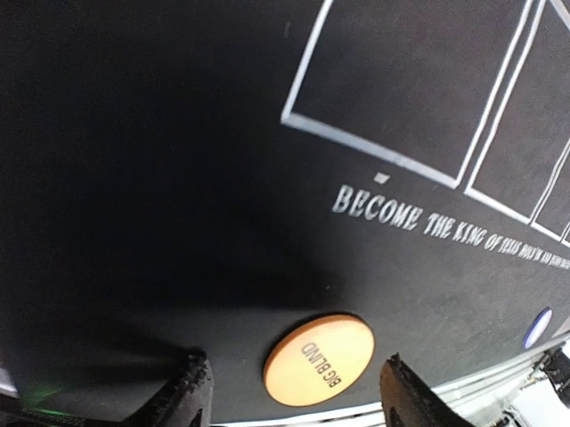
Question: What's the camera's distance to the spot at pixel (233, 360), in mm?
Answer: 99

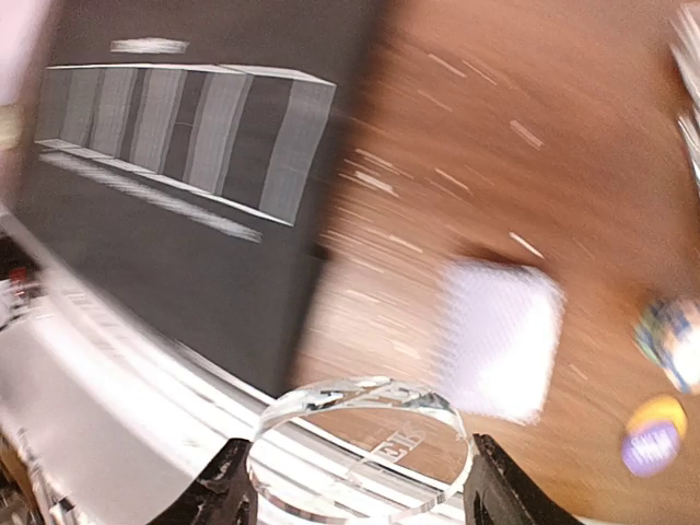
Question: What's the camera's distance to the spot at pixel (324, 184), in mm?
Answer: 247

